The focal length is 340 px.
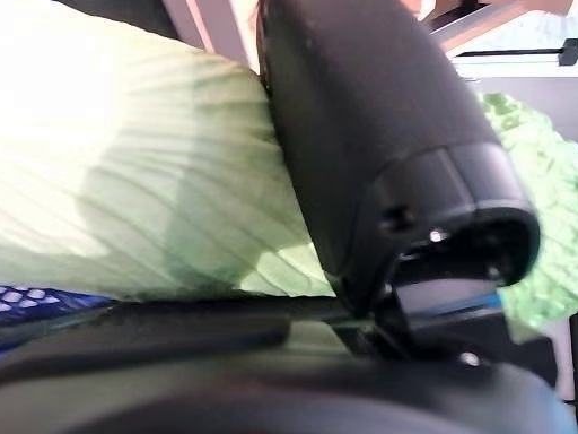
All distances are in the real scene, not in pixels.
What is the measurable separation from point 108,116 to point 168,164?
0.021 metres

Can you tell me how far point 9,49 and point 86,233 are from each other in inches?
2.09

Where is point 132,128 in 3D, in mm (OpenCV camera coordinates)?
(-43, -24, 90)

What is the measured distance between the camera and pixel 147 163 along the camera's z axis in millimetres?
90

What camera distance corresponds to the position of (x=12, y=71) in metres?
0.082

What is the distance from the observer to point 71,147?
0.086m

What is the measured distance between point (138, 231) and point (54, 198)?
23 millimetres

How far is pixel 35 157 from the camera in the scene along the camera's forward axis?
84mm

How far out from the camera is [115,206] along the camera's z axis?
0.091m

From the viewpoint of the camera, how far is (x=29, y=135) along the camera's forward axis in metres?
0.083

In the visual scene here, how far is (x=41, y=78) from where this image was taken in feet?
0.276

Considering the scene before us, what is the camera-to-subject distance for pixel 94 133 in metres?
0.087

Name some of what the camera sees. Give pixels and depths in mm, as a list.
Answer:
- cabbage [75, 188]: 88 mm

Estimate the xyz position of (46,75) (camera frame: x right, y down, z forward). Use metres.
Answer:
(-0.065, -0.038, 0.085)
